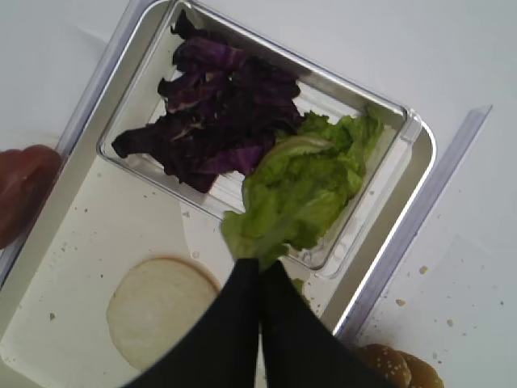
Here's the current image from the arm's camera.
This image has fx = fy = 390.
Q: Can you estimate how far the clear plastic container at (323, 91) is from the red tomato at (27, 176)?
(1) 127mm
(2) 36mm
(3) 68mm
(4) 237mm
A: (4)
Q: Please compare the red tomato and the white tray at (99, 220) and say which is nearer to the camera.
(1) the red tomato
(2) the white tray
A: (1)
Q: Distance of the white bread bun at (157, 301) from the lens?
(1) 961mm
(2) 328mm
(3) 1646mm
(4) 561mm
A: (2)
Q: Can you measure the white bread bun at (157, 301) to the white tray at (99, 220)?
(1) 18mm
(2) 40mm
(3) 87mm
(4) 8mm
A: (3)
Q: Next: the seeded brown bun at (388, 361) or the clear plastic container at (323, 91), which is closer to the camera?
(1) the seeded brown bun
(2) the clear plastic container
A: (1)
